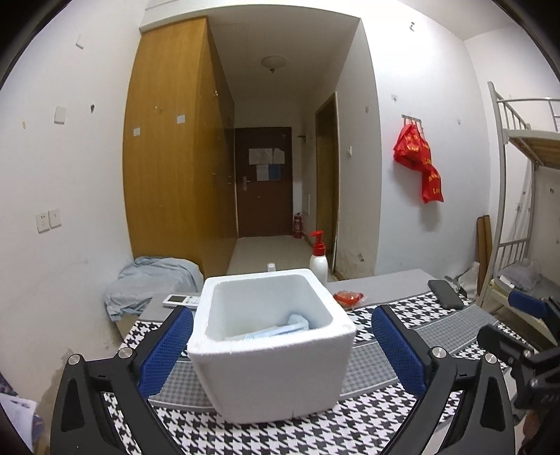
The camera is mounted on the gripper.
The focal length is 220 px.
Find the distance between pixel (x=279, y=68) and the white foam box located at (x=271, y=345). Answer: Approx. 302 cm.
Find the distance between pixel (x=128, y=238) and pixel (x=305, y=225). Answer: Approx. 288 cm.
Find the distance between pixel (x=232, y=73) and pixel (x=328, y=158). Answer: Approx. 177 cm.
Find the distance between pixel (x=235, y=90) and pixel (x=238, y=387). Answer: Approx. 375 cm.
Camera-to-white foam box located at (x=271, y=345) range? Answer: Approx. 19 cm.
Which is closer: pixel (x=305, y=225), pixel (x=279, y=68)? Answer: Pixel (x=279, y=68).
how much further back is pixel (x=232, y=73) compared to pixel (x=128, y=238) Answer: Approx. 82 cm.
